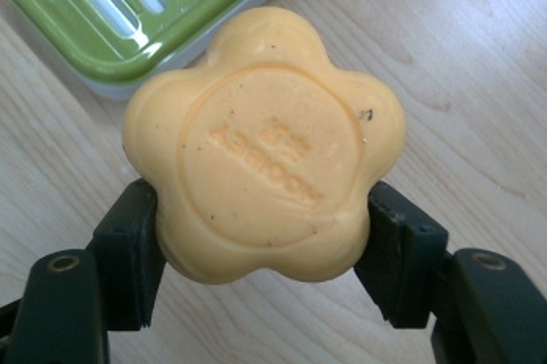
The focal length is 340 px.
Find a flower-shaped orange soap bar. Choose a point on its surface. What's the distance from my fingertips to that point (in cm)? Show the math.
Where the fingertips would meet: pixel (263, 208), depth ~ 11.2 cm
Flower-shaped orange soap bar: pixel (262, 131), depth ~ 6.7 cm
Forward = object depth - fingertip depth = 6.7 - 11.2 = -4.5 cm
Right of the fingertips ~ -0.4 cm
Down from the fingertips ~ -1.8 cm
Distance = sqrt(forward**2 + right**2 + down**2) = sqrt((-4.5)**2 + (-0.4)**2 + (-1.8)**2) = 4.9 cm
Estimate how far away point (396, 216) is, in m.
0.073
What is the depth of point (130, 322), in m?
0.070
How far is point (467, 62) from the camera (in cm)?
18.0
